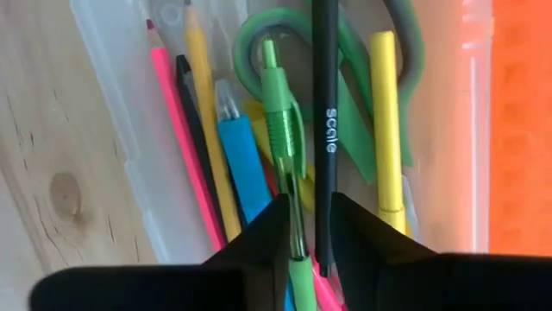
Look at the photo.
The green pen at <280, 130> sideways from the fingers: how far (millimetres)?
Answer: Left: 11 millimeters.
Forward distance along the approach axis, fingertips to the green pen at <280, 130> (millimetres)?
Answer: 13 millimeters.
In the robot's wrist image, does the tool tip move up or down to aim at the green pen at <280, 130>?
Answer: Up.
